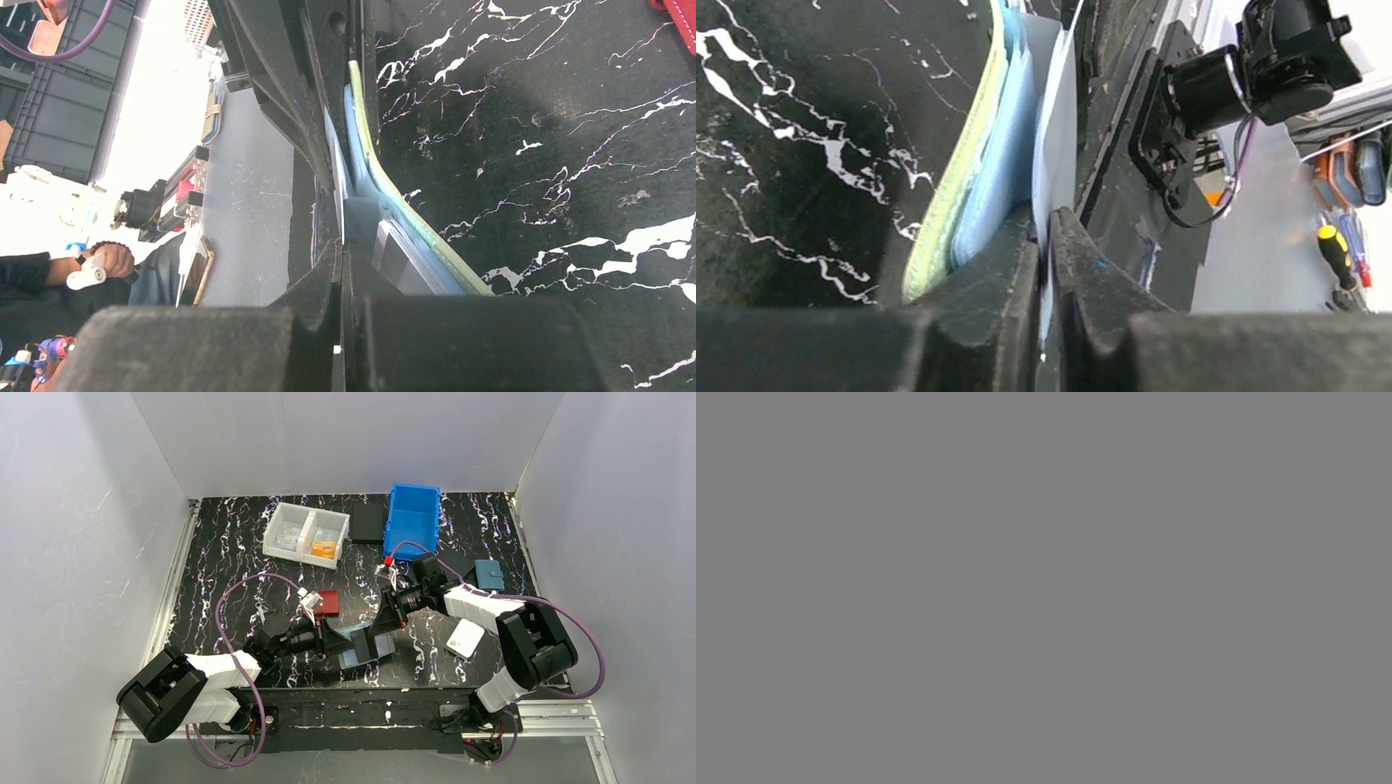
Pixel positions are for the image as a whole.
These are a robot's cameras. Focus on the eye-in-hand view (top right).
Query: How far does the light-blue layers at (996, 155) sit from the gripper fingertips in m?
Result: 0.038 m
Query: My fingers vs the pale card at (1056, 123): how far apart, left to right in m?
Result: right 0.003 m
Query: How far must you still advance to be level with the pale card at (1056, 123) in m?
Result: 0.007 m
